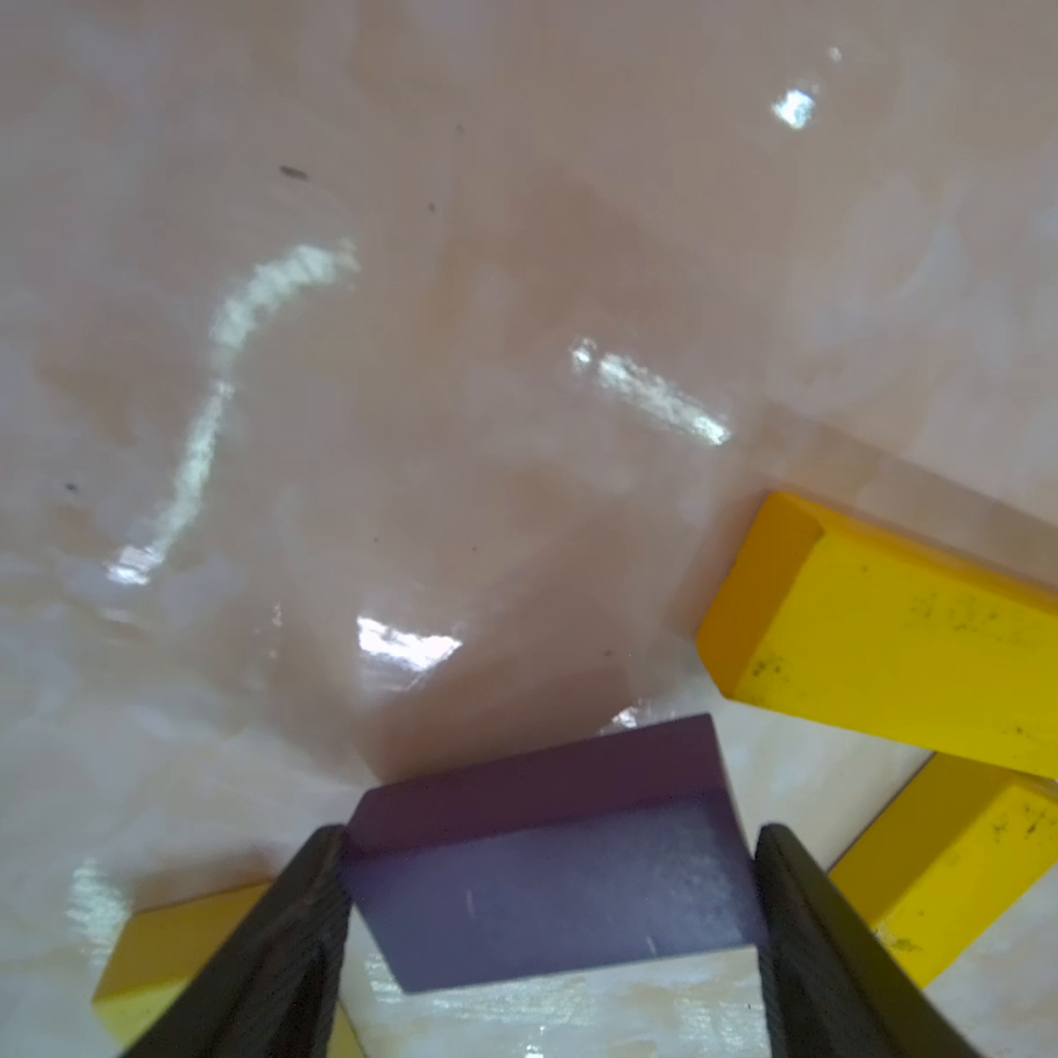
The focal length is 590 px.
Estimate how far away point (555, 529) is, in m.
0.091
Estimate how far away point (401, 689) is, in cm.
9.8
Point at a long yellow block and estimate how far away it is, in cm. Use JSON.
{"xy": [863, 633], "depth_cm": 9.0}
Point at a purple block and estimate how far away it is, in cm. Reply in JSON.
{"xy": [569, 857], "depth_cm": 8.3}
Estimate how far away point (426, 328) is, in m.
0.077
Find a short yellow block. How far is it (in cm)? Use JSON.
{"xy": [169, 938], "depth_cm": 10.3}
